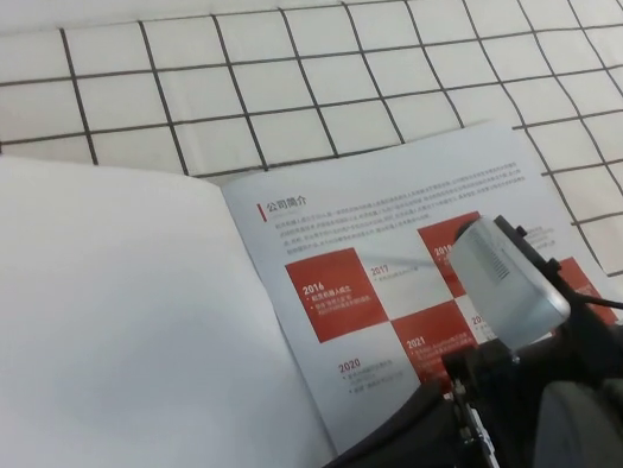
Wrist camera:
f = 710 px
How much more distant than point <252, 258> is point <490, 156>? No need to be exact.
Point <490, 156> sits 91 millimeters further back.
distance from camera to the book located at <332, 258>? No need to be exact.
449 millimeters.
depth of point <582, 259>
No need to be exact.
I'd say 504 millimeters.
